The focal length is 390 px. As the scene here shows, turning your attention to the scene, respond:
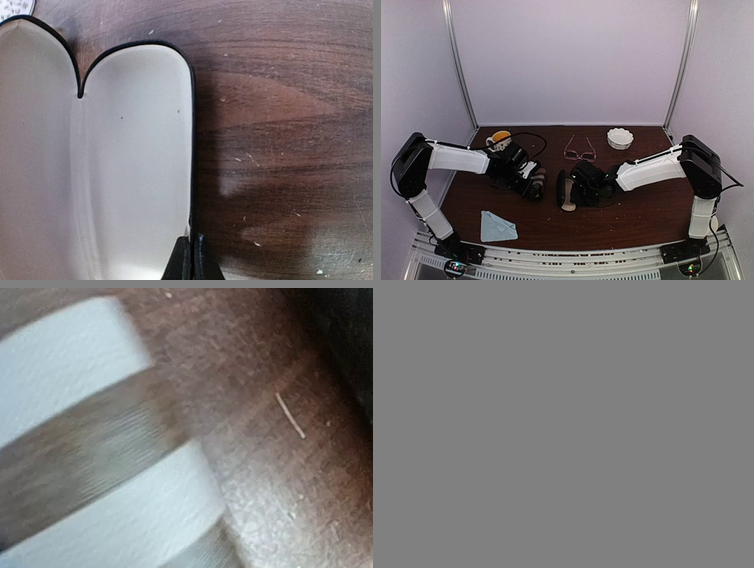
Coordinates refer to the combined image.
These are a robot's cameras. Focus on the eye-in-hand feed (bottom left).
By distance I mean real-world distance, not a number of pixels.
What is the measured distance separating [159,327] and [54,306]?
52 millimetres

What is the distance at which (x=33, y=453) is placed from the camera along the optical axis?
2.44 inches

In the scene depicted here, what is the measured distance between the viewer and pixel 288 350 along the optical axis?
0.431ft

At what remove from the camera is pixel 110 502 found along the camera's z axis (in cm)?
6.6

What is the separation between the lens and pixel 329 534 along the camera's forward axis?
135 millimetres

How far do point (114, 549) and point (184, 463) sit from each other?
2.2cm

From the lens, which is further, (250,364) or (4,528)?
(250,364)

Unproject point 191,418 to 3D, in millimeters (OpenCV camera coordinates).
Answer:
(2, -3, 116)

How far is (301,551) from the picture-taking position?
0.426 ft

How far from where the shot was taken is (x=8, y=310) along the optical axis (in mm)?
63

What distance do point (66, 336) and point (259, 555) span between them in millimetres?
95

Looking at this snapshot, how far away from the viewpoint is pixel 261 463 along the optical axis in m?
0.125

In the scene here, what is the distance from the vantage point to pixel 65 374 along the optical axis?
6.5cm

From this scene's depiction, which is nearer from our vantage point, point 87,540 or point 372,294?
point 87,540

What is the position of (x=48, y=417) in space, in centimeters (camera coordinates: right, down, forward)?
(-2.4, -0.2, 6.3)

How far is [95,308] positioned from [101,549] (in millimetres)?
45

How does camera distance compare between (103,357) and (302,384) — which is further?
(302,384)

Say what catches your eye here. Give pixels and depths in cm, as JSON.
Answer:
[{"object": "tan striped oblong case", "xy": [45, 476], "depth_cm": 6.2}]
